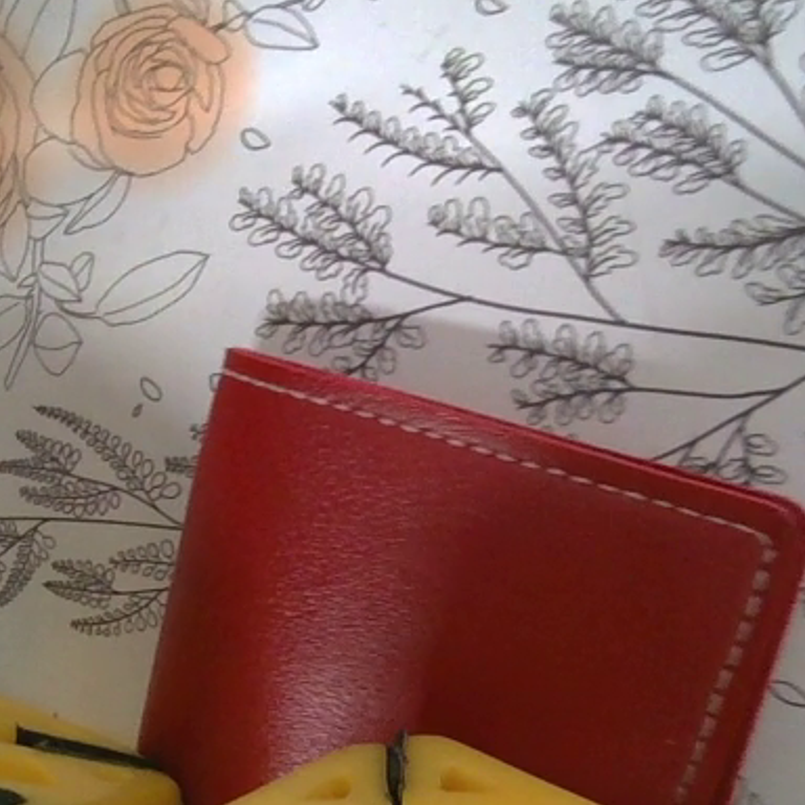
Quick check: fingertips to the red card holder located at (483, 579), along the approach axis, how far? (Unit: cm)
1.4 cm
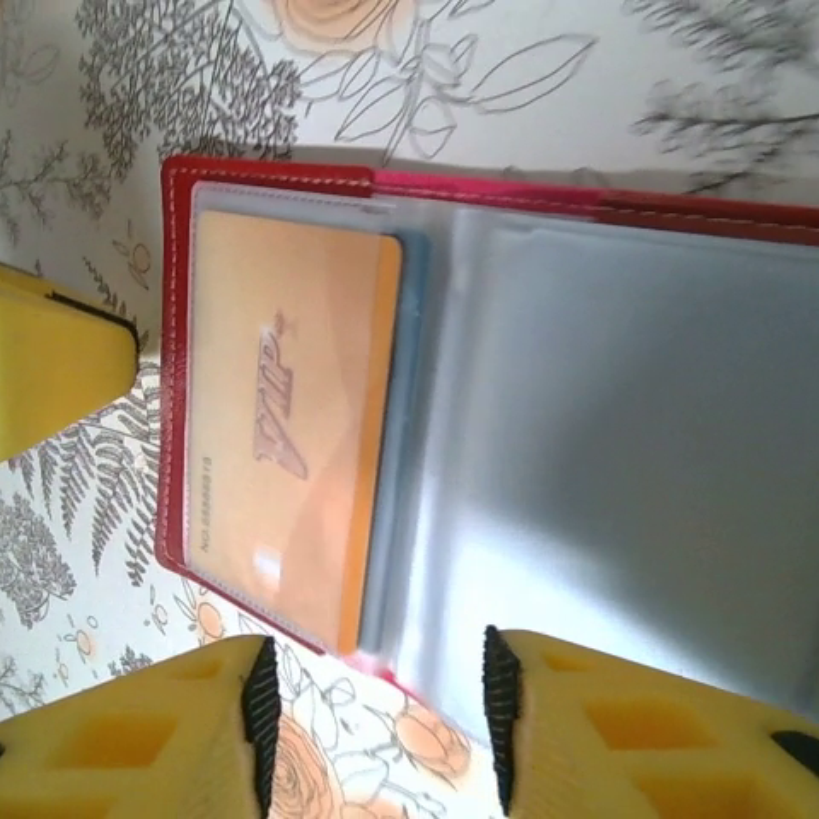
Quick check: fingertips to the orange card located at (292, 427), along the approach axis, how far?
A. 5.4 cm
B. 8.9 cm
A
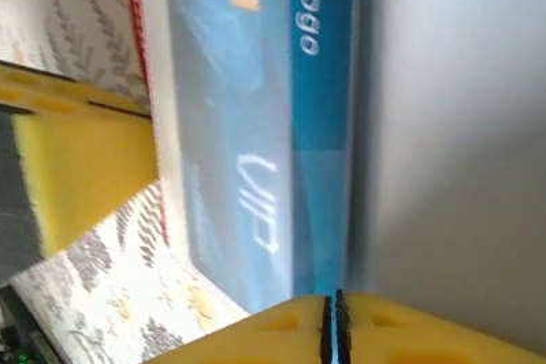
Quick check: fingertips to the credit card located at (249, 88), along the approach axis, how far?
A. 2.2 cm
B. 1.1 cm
A
